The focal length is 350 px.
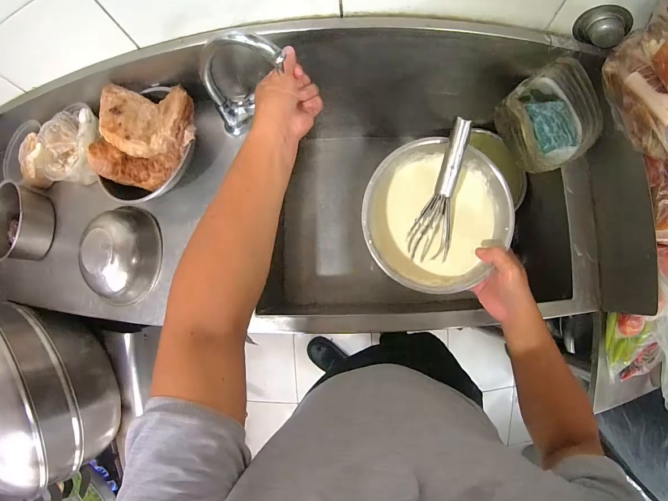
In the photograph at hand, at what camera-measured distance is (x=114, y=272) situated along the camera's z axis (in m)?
0.458

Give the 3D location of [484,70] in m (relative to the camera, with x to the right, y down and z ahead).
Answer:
(0.240, -0.284, 0.463)

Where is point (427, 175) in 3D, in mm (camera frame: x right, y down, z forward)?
(124, -99, 445)

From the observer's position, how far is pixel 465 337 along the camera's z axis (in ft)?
3.963

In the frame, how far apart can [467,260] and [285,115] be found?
11.35 inches

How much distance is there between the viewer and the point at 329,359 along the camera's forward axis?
126.1cm

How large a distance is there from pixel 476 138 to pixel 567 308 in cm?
36.6

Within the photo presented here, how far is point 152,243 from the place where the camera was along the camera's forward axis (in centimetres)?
49.7

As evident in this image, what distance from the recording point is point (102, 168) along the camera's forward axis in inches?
16.89

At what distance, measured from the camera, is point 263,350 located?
4.218 ft

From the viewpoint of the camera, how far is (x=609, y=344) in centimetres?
42.2

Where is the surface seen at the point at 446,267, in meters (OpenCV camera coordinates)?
(0.147, 0.023, 0.439)

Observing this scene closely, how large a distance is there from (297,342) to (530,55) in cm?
122.5

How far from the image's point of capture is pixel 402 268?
0.442 meters

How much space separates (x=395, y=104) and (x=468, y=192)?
10.10 inches

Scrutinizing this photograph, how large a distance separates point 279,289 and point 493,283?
17.19 inches

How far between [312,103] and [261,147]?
0.347 ft

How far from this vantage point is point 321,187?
2.396 ft
